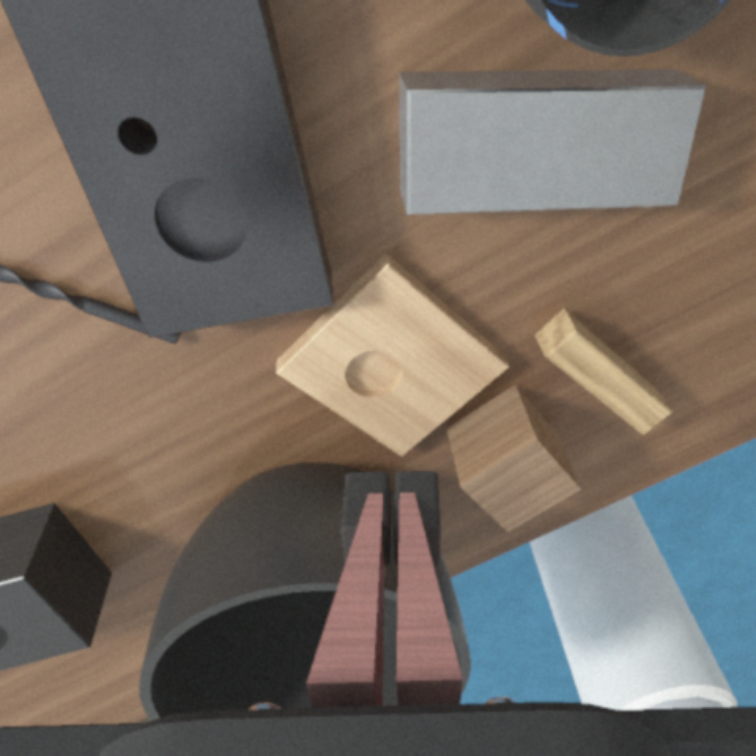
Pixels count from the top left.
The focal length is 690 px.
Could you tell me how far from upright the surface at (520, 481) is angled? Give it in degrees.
90
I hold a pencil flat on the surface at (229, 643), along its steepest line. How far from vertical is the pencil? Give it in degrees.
15
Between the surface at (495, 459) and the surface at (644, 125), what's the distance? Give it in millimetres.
122
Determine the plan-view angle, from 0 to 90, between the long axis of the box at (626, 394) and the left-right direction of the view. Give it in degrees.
41
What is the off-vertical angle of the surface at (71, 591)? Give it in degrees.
0
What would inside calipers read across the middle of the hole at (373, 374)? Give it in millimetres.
21
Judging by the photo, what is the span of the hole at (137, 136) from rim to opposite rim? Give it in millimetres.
10
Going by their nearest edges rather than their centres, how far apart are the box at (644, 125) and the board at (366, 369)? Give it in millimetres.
23
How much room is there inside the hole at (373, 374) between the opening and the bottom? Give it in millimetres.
4
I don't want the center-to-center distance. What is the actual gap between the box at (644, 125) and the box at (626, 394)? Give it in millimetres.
47
